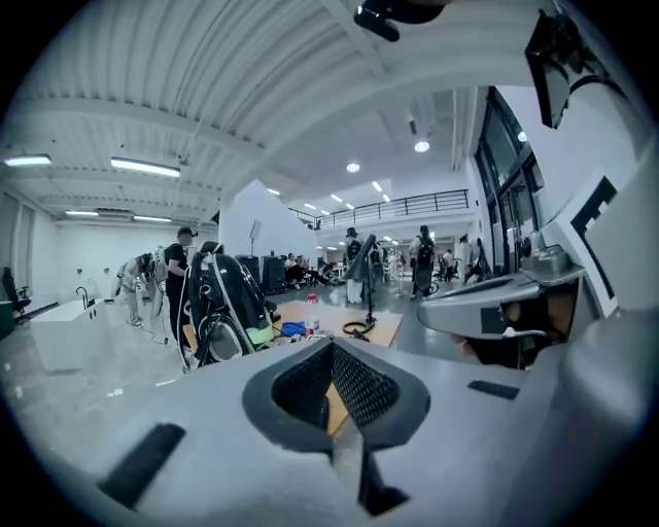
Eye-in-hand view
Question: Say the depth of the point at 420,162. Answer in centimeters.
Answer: 458.0 centimeters

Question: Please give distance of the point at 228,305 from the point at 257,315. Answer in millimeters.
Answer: 108 millimeters

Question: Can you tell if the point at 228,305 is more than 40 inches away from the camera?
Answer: no

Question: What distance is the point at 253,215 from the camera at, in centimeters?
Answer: 363.3 centimeters

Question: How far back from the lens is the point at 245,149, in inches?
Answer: 70.0 inches

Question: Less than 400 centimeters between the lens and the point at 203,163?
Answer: yes

